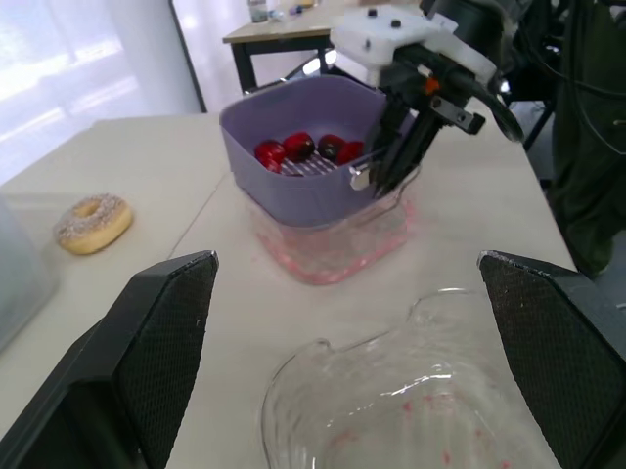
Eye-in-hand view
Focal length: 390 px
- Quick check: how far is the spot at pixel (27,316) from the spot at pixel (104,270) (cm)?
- About 7.7 cm apart.
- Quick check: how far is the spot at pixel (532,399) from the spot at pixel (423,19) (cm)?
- About 20.3 cm apart.
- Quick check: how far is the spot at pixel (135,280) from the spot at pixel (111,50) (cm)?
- About 111.4 cm apart.
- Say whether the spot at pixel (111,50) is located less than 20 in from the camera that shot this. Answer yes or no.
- no
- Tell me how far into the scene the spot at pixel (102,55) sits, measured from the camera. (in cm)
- Roughly 93.3 cm.
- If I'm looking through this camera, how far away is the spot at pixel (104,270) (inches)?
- I'd estimate 16.0 in.
